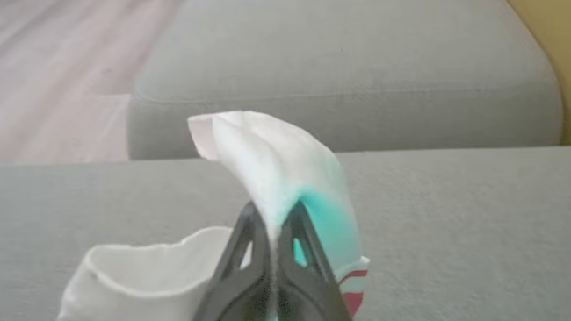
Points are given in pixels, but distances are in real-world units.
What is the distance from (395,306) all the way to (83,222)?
23.6cm

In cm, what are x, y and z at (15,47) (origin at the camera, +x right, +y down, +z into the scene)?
(-105.5, -44.2, 165.4)

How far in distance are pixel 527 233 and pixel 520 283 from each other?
1.75 inches

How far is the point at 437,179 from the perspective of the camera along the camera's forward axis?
0.338 metres

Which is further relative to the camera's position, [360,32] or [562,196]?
[360,32]

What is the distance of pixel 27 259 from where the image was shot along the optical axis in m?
0.299

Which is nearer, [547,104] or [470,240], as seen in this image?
[470,240]

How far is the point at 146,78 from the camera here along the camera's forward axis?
592 mm

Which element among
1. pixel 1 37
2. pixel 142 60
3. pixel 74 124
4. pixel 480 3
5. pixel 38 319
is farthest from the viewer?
pixel 1 37

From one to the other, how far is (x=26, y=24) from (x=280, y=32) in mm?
1727

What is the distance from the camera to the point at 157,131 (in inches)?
21.97

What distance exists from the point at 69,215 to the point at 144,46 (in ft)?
4.296

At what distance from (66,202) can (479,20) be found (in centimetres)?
55.4

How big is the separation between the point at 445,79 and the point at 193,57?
0.324 m

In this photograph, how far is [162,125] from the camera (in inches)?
21.83

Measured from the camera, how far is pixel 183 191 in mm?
349

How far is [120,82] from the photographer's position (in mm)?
1339

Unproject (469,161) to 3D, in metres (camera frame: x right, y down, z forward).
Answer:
(0.148, 0.001, 0.355)

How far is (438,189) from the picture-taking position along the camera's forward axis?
326mm

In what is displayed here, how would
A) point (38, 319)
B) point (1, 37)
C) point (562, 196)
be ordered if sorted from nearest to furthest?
point (38, 319) → point (562, 196) → point (1, 37)

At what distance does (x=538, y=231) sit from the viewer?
0.930 ft

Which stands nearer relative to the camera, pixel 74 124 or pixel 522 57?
pixel 522 57

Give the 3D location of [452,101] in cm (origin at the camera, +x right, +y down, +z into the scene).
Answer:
(19.2, -6.8, 50.8)
